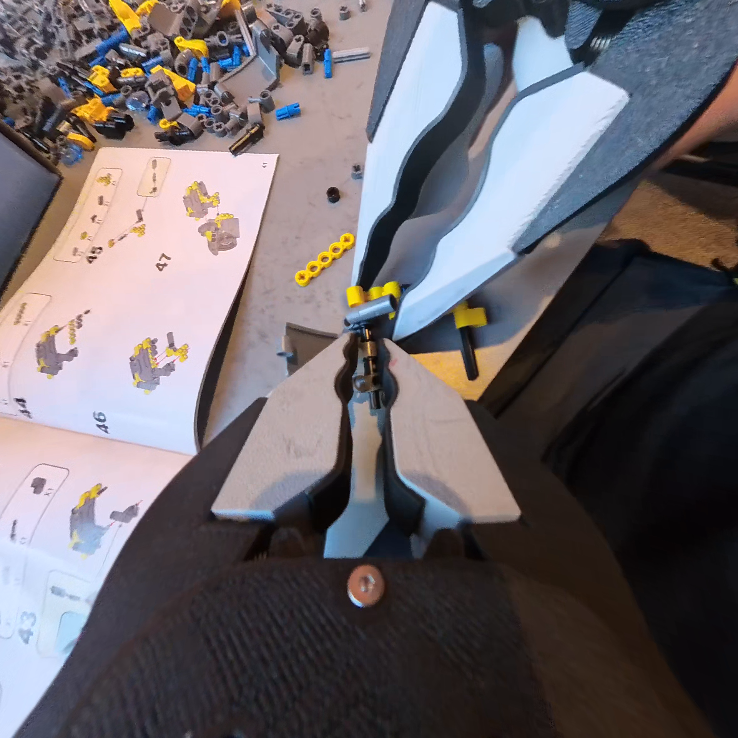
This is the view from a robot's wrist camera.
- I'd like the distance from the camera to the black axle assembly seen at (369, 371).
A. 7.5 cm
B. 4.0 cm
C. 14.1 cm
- C
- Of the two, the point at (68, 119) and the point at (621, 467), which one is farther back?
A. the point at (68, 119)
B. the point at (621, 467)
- A
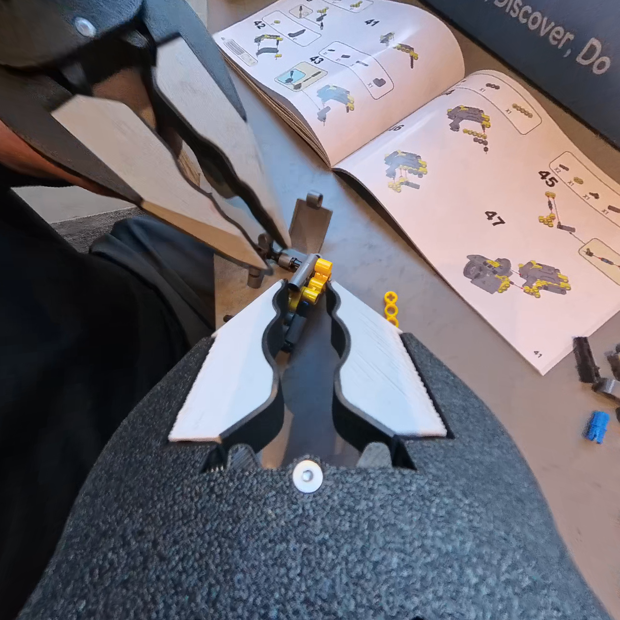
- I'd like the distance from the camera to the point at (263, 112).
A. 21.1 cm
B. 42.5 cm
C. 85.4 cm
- A
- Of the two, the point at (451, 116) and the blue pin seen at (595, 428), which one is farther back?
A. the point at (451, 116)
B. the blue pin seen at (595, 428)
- A
